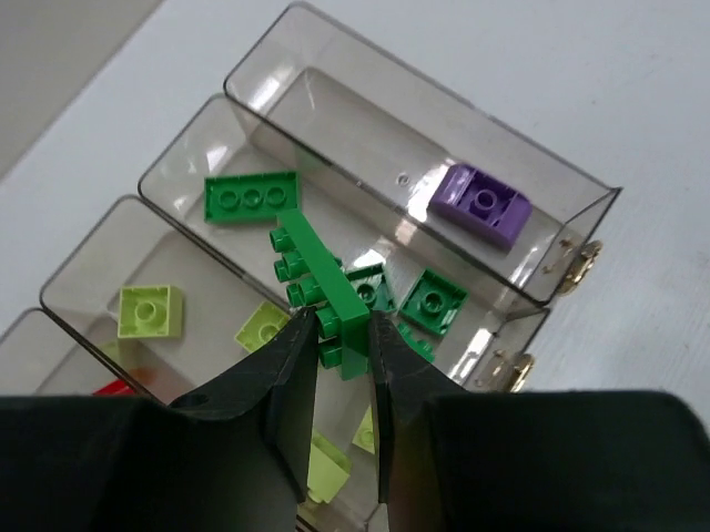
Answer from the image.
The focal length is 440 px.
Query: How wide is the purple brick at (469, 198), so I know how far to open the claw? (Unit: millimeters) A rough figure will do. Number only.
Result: 37
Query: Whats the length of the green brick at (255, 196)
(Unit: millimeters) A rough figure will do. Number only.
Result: 64
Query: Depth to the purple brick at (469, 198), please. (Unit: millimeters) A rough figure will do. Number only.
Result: 284
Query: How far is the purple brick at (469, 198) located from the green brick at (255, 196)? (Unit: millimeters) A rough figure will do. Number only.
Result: 143
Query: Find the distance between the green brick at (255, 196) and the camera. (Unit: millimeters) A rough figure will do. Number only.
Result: 295
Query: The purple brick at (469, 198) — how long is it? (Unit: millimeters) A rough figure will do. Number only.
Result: 58
